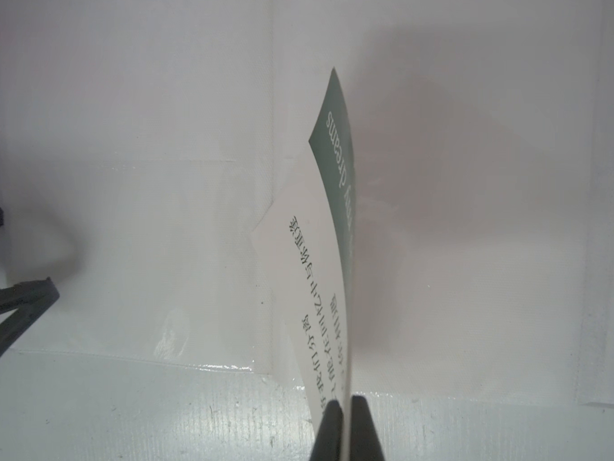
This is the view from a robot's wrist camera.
Ranking the spot at x=194, y=206 and the spot at x=347, y=394 by distance from the camera, which comes out farther? Format: JSON

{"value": "spot at x=194, y=206"}

What's the distance to the spot at x=241, y=224 from the camera position (cm)? Format: JSON

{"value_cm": 19.0}

Estimate, in the real 3D scene, the distance from the spot at x=347, y=394 to the spot at x=413, y=395. (in cm) Format: JSON

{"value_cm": 11.5}

